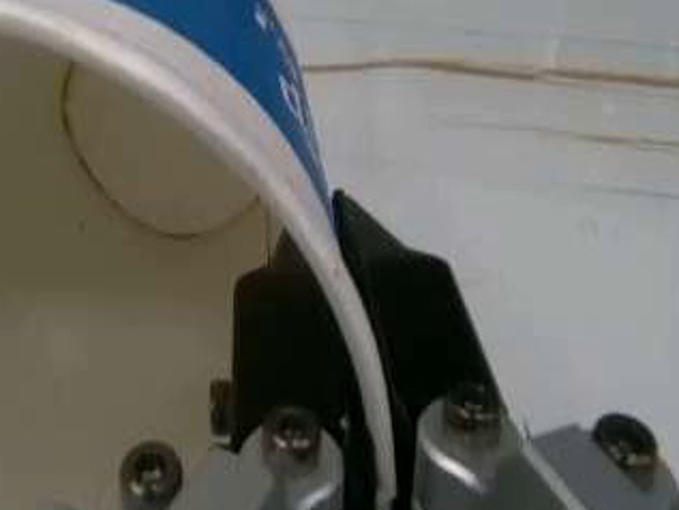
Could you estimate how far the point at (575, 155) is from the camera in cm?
22.0 cm
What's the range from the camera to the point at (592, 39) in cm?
26.4 cm
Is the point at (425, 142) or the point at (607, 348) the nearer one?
The point at (607, 348)
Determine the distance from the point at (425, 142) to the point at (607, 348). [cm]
7.5 cm
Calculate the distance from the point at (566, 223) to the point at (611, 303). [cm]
2.4 cm
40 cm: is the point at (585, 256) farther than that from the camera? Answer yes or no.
No
